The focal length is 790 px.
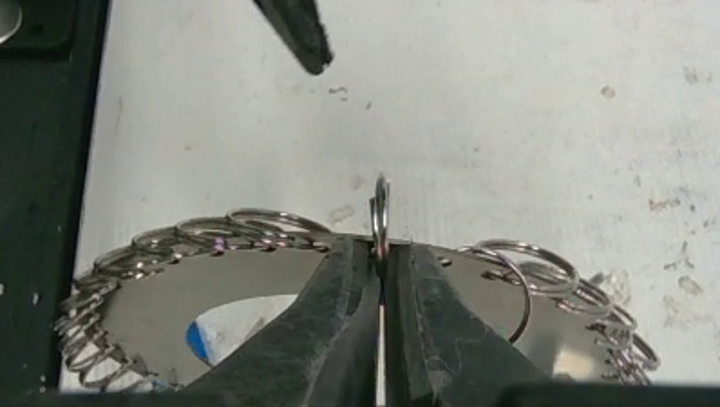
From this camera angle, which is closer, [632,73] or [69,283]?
[69,283]

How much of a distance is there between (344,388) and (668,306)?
0.920 feet

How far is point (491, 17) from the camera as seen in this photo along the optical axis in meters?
0.391

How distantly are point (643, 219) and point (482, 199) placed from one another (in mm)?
73

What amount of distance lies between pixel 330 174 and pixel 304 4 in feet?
0.766

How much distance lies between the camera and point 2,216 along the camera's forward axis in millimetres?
332

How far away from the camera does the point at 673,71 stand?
1.258 ft

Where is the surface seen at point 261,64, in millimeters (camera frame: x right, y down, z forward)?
(-46, -66, 371)

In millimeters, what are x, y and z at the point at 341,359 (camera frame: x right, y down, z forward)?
(-2, 17, 89)

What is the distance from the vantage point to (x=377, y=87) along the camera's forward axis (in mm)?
370

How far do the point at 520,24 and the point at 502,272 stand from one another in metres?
0.261

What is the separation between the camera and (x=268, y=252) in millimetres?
153

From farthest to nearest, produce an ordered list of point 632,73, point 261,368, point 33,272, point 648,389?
point 632,73
point 33,272
point 261,368
point 648,389

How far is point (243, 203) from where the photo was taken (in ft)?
1.120

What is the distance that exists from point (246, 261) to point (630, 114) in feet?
0.883

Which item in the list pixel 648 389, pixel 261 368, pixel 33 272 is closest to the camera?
pixel 648 389

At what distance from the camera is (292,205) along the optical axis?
34.2 cm

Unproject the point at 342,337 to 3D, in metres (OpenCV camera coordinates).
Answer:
(-0.002, 0.016, 0.097)

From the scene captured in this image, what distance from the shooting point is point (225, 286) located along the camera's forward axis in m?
0.162

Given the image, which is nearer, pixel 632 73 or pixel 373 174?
pixel 373 174

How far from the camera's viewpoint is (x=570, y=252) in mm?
340

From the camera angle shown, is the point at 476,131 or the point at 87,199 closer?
the point at 87,199

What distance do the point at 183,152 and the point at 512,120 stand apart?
0.151 meters
